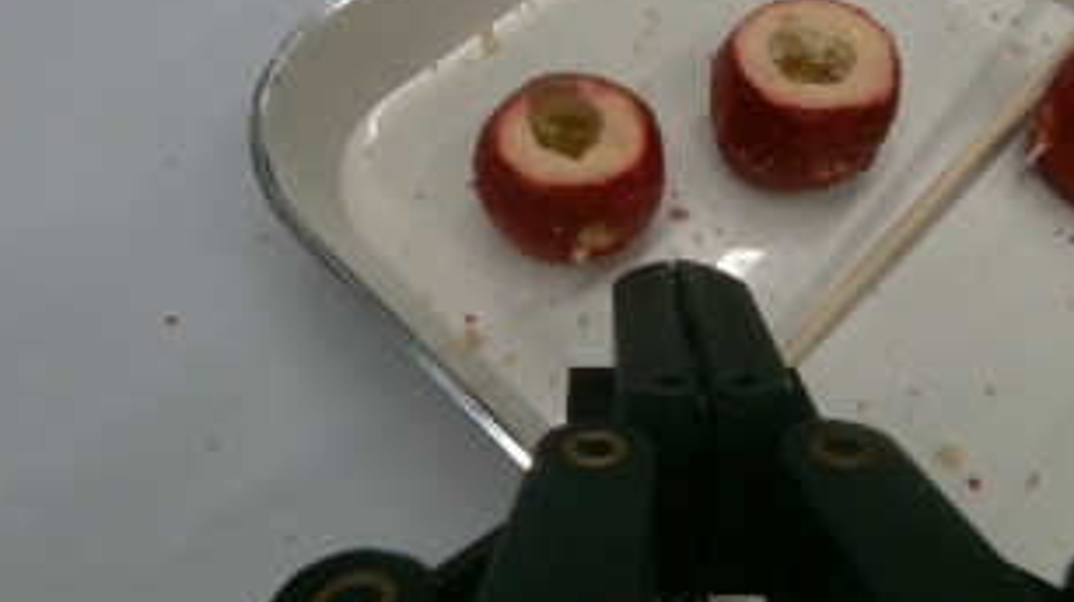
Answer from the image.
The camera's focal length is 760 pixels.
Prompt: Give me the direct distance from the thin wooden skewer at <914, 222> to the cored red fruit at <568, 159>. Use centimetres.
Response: 6.1cm

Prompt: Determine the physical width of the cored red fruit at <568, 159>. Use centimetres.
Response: 2.8cm

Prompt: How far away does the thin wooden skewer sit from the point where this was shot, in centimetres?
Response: 12.7cm

